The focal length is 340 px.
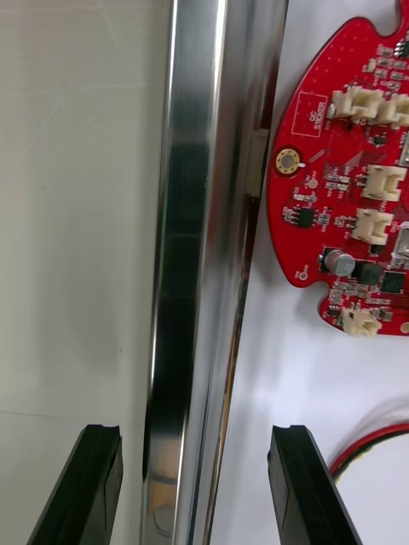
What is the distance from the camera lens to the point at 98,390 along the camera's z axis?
12.2 centimetres

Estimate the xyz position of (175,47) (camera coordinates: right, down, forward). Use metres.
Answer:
(-0.004, -0.042, 0.062)

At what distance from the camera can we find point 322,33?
0.085 meters

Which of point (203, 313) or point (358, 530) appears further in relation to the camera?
point (358, 530)

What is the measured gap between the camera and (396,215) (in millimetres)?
89

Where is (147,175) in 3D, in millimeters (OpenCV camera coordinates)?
(-15, -28, 99)

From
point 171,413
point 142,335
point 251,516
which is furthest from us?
point 251,516

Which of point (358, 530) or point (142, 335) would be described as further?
point (358, 530)

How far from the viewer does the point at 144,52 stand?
0.295ft

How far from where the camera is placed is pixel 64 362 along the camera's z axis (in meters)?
0.119

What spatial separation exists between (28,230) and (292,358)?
0.313 ft

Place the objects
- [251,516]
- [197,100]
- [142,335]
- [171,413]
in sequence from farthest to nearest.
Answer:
[251,516] > [142,335] > [171,413] > [197,100]

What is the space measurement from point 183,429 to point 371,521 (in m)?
0.105

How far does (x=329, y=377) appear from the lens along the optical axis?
0.376 feet

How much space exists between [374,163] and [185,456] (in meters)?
0.091

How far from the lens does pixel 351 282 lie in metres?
0.094

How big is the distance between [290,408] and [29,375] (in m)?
0.094

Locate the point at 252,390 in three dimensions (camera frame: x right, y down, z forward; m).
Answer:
(0.019, 0.041, 0.117)

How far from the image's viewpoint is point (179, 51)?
0.204 feet

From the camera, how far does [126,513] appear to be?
14.0 centimetres

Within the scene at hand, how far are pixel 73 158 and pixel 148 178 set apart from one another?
0.023 metres

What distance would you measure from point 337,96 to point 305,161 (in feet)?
0.050

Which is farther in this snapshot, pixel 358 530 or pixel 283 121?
pixel 358 530
